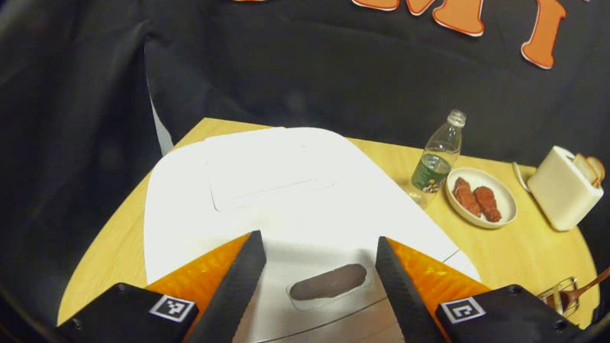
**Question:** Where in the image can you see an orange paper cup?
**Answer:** This photo doesn't show any orange paper cup.

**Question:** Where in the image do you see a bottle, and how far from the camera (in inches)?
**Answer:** x=437, y=159, 13.9 inches

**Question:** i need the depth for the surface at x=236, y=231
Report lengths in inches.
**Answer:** That's 6.7 inches.

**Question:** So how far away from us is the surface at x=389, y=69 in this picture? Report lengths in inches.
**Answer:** Close to 21.0 inches.

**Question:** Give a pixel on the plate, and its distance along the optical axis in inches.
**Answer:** x=480, y=203, 16.9 inches

